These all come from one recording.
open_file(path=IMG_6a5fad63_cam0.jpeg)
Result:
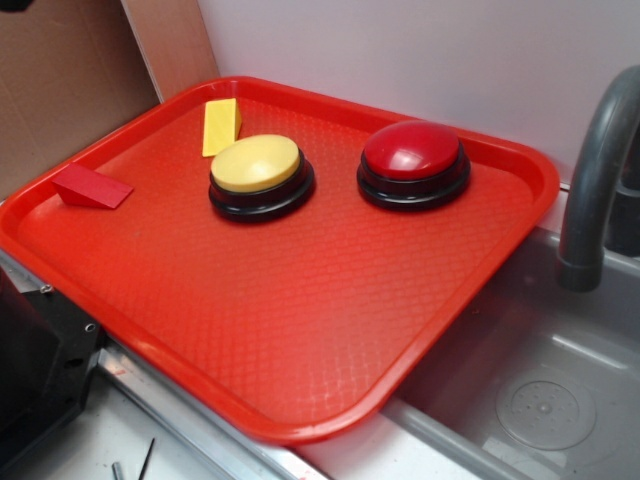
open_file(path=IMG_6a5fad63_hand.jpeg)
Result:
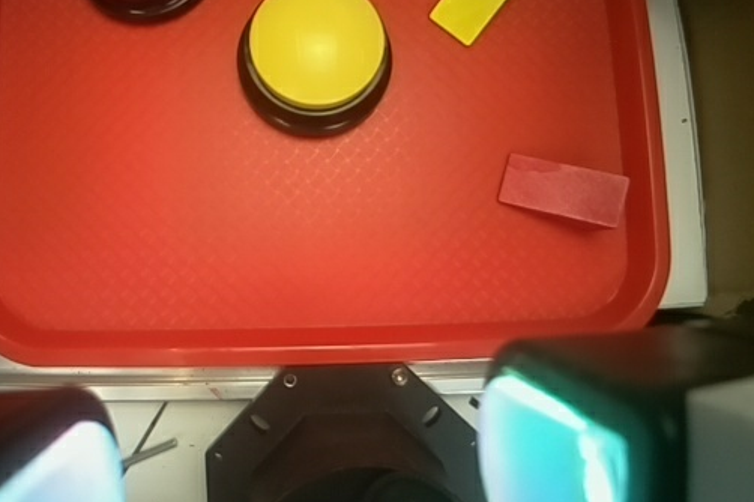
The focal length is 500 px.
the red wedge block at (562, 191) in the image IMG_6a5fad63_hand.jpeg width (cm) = 3.0
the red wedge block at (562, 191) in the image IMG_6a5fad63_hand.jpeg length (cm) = 6.8
